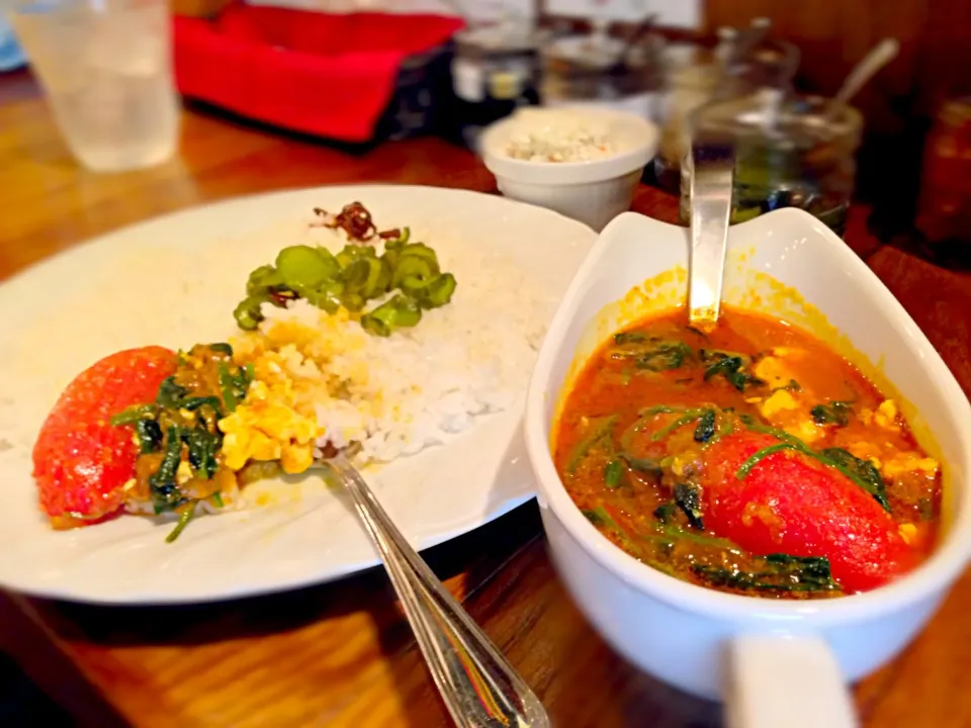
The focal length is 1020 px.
### Let me know the depth of the clear glass jar at <784, 154>. Answer in mm. Leave out the unit.
476

### At what distance from the camera does the red tomato at <801, 512> appear? Answer in mm. Leave out the unit.
268

### At what distance from the camera does the spoon in curry bowl at <708, 225> appear? Answer in mm. Leave out the unit.
356

### Could you estimate how much farther the white ceramic bowl at <575, 179> is from the camera than the surface at <359, 542>? Answer in mm. Leave out the unit.
151

### If I'm looking through this camera, how far away is the surface at <419, 325>? Answer in mm. Leave out the unit.
433

